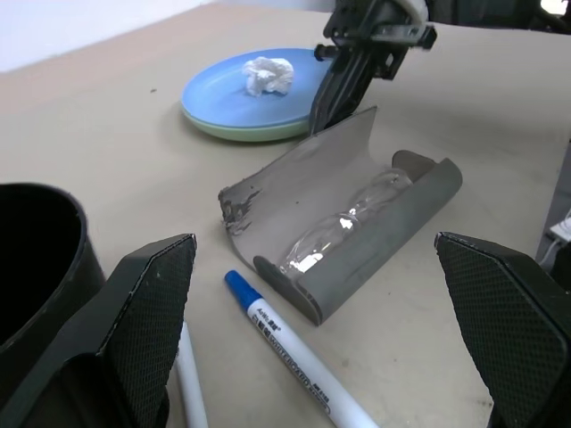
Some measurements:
> does the spot at x=415, y=208 sit further than 0.5 meters away from the lens
Write 1 for yes and 0 for no.
0
> How long would a straight line from the spot at x=518, y=155 to the spot at x=467, y=185 be (metres)?
0.069
> Find which of the spot at x=280, y=366 and the spot at x=151, y=128 lies farther from the camera.
spot at x=151, y=128
> the camera and the spot at x=337, y=20 more than 0.21 meters apart? Write 1 for yes and 0 for no.
1
> What's the depth of the spot at x=335, y=34 in this frame (metres)?
0.276
